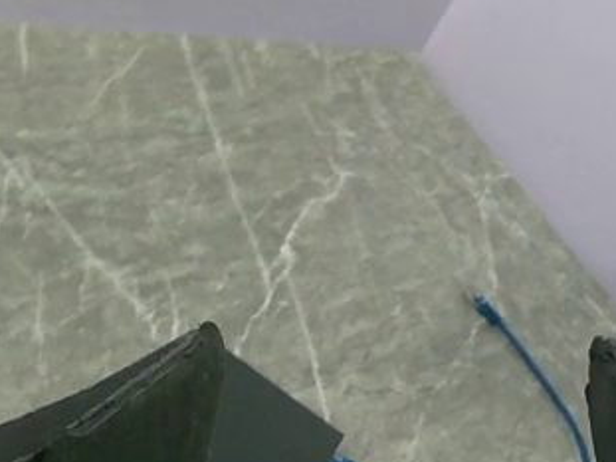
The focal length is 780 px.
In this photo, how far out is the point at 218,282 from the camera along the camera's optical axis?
583 mm

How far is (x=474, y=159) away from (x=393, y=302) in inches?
11.72

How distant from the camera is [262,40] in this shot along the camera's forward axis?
846 mm

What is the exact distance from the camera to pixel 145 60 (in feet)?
2.392

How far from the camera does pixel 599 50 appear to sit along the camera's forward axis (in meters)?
0.819

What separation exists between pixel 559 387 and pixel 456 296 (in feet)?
0.409

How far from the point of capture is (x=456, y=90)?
977 mm

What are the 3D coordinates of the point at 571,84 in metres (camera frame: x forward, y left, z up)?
(0.850, -0.298, 0.167)

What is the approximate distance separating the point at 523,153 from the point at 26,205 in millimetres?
572

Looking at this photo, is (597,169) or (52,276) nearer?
(52,276)

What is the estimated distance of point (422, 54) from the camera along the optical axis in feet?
3.294

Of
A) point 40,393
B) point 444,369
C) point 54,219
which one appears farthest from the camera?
point 444,369

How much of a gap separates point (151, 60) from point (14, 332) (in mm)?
327

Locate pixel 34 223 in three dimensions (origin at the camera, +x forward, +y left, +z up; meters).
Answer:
(0.551, 0.179, 0.005)

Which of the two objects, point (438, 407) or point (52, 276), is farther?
point (438, 407)

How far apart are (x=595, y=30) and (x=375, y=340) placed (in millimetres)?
454

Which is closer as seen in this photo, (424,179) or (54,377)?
(54,377)

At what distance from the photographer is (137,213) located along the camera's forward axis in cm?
59.7

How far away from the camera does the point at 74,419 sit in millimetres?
103

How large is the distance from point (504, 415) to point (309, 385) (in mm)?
175

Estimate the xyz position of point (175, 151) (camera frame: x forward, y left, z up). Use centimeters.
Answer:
(66.2, 10.5, 6.4)

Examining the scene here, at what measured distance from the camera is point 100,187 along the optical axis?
0.599 m

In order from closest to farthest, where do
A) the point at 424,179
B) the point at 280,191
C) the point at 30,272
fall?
the point at 30,272, the point at 280,191, the point at 424,179
